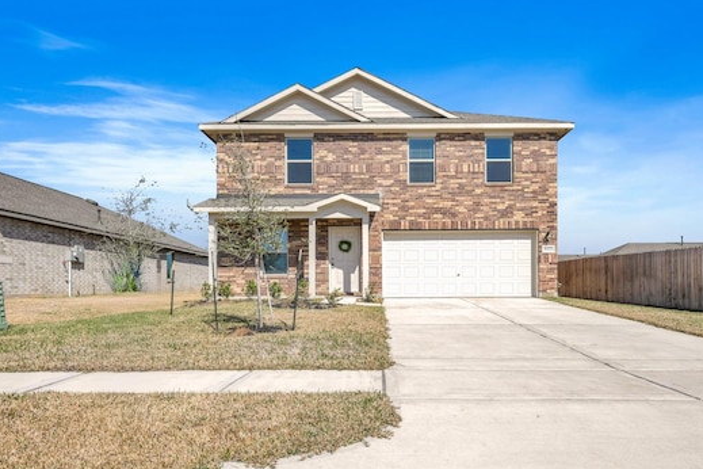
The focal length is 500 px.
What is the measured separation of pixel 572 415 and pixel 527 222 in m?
13.6

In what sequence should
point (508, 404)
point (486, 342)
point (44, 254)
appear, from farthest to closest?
point (44, 254), point (486, 342), point (508, 404)

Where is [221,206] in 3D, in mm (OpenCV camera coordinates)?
(-3945, -850, 15622)

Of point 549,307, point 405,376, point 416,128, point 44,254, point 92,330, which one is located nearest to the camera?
point 405,376

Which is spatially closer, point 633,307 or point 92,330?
point 92,330

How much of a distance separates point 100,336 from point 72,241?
1622 cm

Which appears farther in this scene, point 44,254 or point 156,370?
point 44,254

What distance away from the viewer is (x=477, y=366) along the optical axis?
624cm

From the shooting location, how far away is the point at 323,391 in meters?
5.10

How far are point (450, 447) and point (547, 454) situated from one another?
680 millimetres

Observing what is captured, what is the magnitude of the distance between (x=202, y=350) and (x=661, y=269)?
45.6 feet

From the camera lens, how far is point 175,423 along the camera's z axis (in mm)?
4089

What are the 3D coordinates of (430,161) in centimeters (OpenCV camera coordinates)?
(278, -255, 1750)

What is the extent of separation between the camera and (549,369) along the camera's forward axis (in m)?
6.07

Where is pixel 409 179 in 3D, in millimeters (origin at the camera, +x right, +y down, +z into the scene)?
(2058, -1922, 17477)

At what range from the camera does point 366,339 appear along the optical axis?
26.6 feet

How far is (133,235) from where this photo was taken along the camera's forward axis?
26782 millimetres

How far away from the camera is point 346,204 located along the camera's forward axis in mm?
16241

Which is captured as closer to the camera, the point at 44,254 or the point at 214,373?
the point at 214,373

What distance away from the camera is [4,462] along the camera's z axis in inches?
135

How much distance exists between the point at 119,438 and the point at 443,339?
557 centimetres

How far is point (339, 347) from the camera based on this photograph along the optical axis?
7.47 m

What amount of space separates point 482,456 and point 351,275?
14.0m
